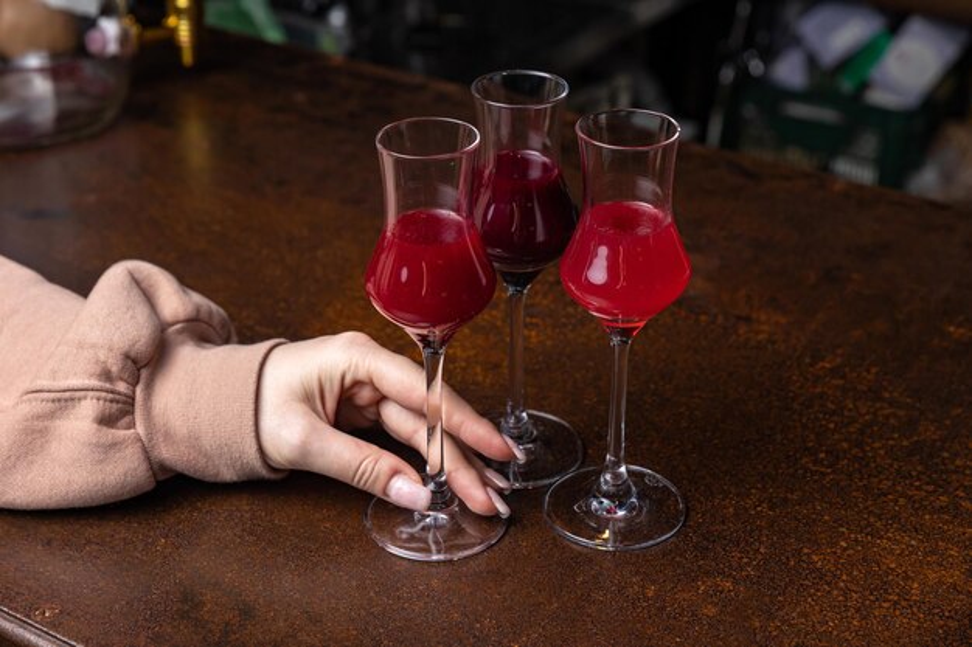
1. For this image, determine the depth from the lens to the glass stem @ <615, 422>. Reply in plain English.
84.5 centimeters or so.
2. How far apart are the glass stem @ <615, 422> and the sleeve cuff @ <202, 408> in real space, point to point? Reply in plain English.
Just about 17.6 centimeters.
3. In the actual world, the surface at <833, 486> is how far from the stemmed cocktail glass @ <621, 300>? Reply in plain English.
Straight line: 13.7 centimeters.
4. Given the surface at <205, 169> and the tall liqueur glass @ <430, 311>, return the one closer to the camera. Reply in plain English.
The tall liqueur glass @ <430, 311>, by the look of it.
